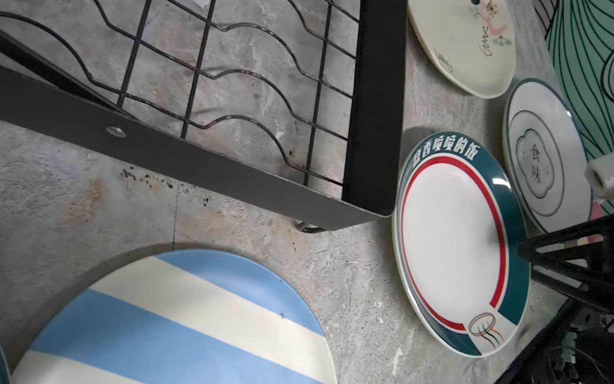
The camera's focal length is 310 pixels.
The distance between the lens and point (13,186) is fifteen centimetres.
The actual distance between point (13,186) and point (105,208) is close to five centimetres.
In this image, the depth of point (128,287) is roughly sixteen centimetres.
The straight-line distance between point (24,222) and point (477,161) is forty centimetres.
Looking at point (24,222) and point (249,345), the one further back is point (249,345).
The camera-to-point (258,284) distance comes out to twenty centimetres.
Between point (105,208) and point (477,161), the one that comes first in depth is point (105,208).
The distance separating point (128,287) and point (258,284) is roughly eight centimetres.
